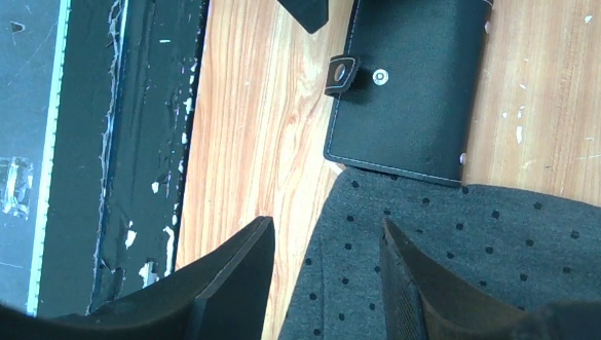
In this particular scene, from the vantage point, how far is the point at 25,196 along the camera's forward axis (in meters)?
0.373

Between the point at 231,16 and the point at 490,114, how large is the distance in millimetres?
181

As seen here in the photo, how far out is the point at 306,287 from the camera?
10.66 inches

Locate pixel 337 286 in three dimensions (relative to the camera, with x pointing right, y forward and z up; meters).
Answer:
(0.023, 0.265, -0.070)

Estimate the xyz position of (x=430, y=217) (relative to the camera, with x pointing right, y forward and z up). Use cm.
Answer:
(7.3, 24.1, -2.6)

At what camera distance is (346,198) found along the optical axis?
0.252 m

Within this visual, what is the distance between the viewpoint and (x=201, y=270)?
100 millimetres

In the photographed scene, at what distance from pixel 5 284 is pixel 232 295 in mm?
374

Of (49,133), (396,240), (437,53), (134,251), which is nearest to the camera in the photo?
(396,240)

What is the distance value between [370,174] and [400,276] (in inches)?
6.03

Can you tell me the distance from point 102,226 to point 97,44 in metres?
0.136

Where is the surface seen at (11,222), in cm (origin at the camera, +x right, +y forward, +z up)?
(-23.3, 38.0, -4.3)

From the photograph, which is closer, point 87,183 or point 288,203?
point 288,203

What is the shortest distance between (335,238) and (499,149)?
0.108 m

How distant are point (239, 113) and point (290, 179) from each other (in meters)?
0.057

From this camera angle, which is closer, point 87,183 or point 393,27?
point 393,27

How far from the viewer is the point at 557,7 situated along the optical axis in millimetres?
228

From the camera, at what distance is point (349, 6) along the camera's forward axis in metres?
0.273

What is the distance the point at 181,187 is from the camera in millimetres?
322

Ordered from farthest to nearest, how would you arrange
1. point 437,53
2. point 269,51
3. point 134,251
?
point 134,251 → point 269,51 → point 437,53

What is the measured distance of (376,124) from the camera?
9.64 inches

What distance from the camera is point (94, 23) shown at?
13.61 inches

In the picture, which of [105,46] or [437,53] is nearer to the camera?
[437,53]
